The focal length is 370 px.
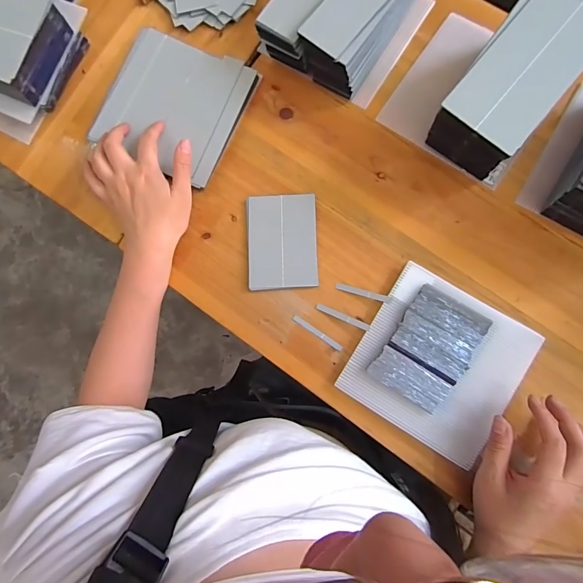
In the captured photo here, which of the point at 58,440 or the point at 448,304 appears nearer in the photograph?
the point at 58,440

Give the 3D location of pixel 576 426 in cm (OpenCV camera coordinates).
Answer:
(26.1, 12.4, 33.9)

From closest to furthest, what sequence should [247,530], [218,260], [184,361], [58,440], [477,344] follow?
[247,530] → [58,440] → [477,344] → [218,260] → [184,361]

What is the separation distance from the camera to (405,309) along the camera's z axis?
0.397m

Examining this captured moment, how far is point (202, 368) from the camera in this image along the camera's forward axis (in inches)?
46.53

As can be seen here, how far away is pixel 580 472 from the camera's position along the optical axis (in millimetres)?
326

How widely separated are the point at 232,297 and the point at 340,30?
30.7 cm

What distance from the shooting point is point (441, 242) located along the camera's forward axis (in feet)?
1.380

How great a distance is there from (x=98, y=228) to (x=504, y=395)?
0.496 m

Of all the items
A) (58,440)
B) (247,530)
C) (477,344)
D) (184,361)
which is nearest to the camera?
(247,530)

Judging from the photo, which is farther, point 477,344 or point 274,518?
point 477,344

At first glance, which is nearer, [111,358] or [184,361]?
[111,358]

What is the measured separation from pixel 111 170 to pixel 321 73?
10.40 inches

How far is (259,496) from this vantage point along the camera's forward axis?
252 mm

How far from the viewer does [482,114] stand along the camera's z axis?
337 millimetres

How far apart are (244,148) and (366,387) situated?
0.315 m

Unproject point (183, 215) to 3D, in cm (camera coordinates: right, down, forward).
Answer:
(-12.2, -8.6, 41.6)

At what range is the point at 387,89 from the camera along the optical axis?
17.32 inches

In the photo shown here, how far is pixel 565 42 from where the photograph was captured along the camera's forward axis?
0.332m

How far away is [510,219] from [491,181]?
0.160 feet

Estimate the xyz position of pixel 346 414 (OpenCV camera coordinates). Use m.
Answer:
(0.061, 0.136, 0.407)

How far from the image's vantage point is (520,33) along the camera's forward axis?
1.103ft

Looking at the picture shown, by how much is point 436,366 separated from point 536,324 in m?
0.118
